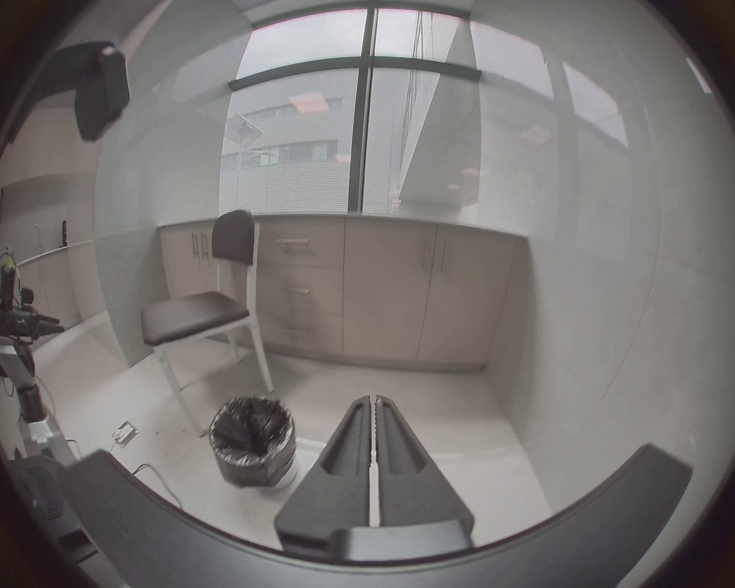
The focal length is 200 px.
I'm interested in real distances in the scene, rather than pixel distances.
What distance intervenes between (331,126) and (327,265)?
3.427 ft

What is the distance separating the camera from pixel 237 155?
1.201 meters

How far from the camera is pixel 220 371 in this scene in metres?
0.883

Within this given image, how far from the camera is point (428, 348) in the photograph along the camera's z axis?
0.936 metres

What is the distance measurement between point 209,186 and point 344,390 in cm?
177.2

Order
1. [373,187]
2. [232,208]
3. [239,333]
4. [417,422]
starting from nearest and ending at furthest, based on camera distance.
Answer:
[417,422] → [239,333] → [373,187] → [232,208]

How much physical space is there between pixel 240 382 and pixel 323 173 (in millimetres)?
1356

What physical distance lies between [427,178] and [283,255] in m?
0.989

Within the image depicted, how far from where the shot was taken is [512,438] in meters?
0.599

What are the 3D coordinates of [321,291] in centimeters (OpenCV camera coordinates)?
(-20.9, -1.5, 89.3)

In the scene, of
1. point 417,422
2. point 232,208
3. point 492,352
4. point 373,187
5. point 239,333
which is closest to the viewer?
point 417,422

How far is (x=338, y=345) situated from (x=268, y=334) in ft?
1.300

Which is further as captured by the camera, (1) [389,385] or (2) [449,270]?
(1) [389,385]

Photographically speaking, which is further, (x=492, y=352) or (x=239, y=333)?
(x=239, y=333)

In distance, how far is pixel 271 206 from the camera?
130.7cm

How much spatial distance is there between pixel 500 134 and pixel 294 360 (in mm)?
1769

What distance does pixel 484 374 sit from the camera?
97.9 cm

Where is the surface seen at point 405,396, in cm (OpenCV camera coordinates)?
(18.1, 48.5, 87.2)

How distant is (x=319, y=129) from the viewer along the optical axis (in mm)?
1103

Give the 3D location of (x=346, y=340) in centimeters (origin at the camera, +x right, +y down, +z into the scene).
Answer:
(-10.4, 22.7, 96.5)

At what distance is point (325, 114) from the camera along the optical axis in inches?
41.89

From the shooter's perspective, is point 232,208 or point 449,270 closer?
point 449,270

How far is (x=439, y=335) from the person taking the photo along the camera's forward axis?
908 mm
